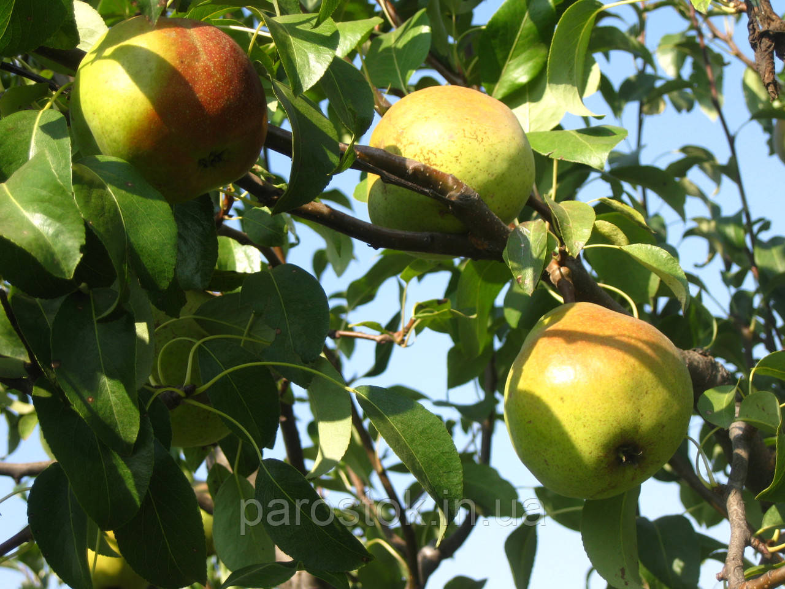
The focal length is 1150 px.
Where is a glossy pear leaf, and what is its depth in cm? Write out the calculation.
Location: (97, 368)
Edge pixels: (73, 293), (124, 453)
Size in pixels = sqrt((124 - 73)^2 + (453 - 293)^2) = 168 px
True size: about 6.2 cm
Depth = focal length * true size / size in pixels = 1150 * 6.2 / 168 = 42.4 cm
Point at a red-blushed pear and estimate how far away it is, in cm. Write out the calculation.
Location: (597, 401)
Edge pixels: (585, 497), (606, 308)
Size in pixels = sqrt((606 - 585)^2 + (497 - 308)^2) = 190 px
True size: about 8.8 cm
Depth = focal length * true size / size in pixels = 1150 * 8.8 / 190 = 53.3 cm
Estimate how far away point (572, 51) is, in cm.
64.5
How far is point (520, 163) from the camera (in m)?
0.58
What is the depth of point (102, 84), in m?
0.44
